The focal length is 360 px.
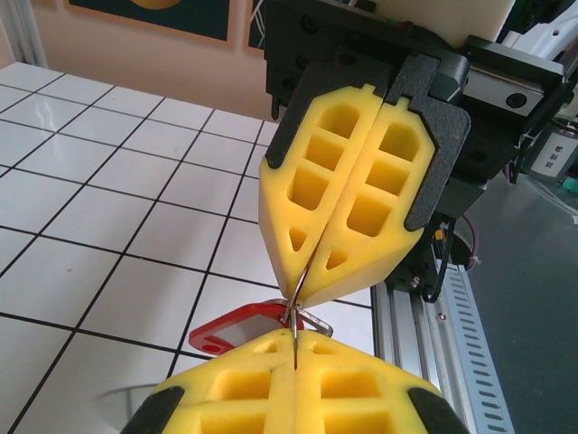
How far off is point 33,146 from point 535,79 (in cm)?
61.4

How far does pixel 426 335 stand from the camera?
0.410 meters

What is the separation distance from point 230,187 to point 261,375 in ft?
1.572

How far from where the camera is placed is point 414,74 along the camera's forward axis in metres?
0.108

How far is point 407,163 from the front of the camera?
10.4 centimetres

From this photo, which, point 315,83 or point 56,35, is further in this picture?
point 56,35

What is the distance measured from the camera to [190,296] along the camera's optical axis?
390 millimetres

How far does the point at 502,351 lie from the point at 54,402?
0.461m

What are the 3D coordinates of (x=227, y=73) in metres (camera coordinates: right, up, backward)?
(-0.122, 0.294, -0.721)

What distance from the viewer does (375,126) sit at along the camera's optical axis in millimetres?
106

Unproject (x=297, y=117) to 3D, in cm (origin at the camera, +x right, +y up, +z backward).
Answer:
(0.3, 3.1, -10.8)

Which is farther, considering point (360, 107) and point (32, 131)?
point (32, 131)

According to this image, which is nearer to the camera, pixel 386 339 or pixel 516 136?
pixel 516 136

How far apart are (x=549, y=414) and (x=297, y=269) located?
1.396ft

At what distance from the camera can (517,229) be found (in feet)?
1.967

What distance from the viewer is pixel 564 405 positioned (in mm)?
378

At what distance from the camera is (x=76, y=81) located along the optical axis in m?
0.683

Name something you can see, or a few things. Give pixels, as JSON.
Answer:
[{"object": "wire keyring", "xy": [294, 313]}]
